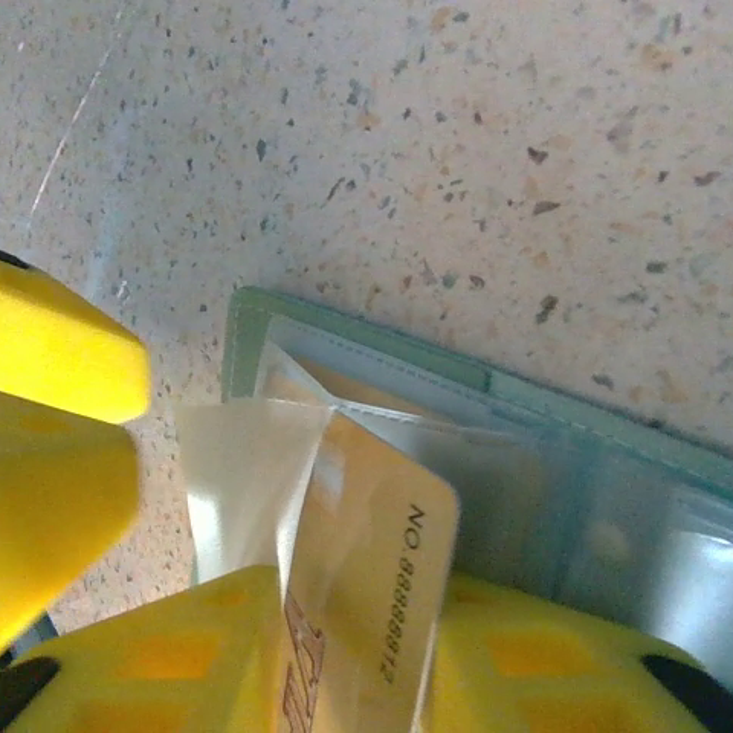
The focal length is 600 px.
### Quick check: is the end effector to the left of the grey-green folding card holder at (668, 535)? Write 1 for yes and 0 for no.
1

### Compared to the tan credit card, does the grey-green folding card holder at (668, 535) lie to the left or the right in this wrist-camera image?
Right

